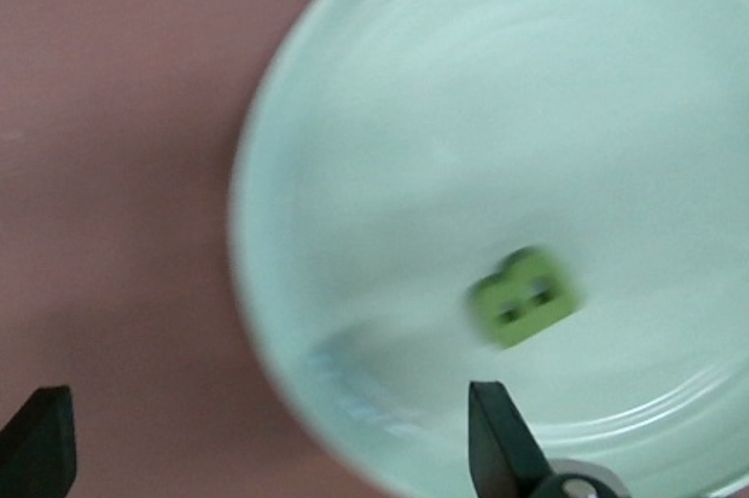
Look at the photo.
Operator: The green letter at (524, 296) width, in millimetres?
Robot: 33 millimetres
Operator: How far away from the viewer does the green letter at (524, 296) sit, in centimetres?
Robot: 21.0 centimetres
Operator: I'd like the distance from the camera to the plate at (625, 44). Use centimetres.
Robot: 20.1 centimetres
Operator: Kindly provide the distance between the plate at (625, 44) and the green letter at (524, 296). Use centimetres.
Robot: 8.3 centimetres
